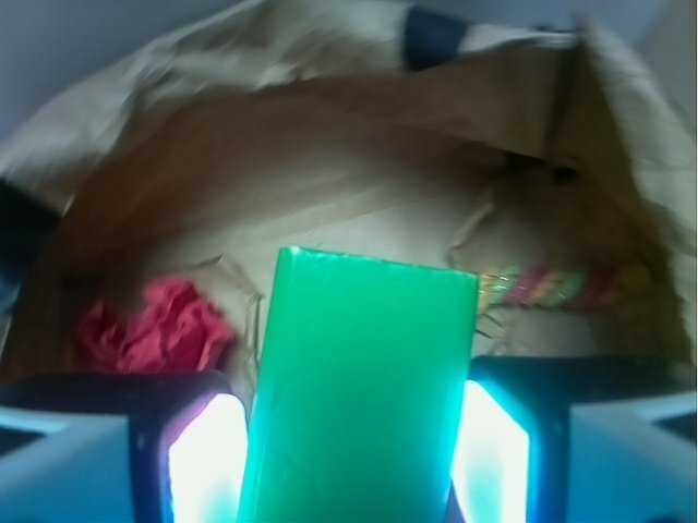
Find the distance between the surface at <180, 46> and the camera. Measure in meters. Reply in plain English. The z-distance from the camera to the surface at <180, 46> is 0.105 m.
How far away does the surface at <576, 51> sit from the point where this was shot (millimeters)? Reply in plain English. The z-distance from the camera to the surface at <576, 51> is 78 mm.
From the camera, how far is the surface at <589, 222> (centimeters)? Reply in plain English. The surface at <589, 222> appears at a camera distance of 16.3 cm.
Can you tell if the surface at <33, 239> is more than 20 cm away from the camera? no
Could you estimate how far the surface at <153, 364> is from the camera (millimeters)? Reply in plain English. The z-distance from the camera to the surface at <153, 364> is 143 mm.
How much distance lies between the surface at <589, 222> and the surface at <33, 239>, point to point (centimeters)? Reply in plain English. The distance of the surface at <589, 222> from the surface at <33, 239> is about 22.4 cm.
